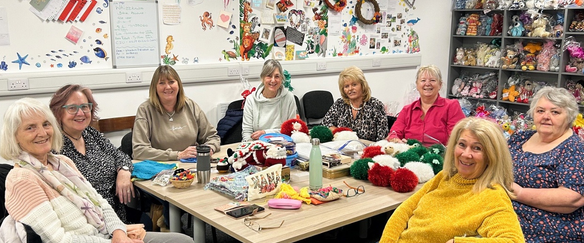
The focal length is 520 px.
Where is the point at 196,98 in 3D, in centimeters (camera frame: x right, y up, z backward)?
(-81, 20, -442)

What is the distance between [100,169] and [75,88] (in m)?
0.41

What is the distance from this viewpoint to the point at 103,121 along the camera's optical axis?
12.8 ft

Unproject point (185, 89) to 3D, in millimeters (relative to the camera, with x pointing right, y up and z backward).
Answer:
(-884, 264, -4321)

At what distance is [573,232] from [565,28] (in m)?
4.01

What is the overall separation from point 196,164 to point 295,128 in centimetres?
99

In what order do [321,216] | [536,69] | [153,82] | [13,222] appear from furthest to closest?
[536,69], [153,82], [321,216], [13,222]

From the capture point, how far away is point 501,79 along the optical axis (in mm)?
6101

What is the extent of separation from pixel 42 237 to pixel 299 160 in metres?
1.37

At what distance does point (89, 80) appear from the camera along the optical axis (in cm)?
378

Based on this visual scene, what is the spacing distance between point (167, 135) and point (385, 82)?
328 centimetres

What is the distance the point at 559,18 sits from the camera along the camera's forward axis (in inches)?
219

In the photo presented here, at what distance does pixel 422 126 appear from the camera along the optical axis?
345 cm

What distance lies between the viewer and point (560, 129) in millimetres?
2325

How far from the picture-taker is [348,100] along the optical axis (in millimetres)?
3671

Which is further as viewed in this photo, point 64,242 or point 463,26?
point 463,26

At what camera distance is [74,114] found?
2468mm

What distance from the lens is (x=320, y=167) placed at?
2376 millimetres

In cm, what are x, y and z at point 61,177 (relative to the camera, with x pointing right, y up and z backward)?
(-88, -21, -199)

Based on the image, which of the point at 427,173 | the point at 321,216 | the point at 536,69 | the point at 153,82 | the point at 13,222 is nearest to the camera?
the point at 13,222

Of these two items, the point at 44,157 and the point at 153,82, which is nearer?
the point at 44,157

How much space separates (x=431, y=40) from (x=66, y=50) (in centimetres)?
415

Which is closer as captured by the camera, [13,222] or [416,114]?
[13,222]
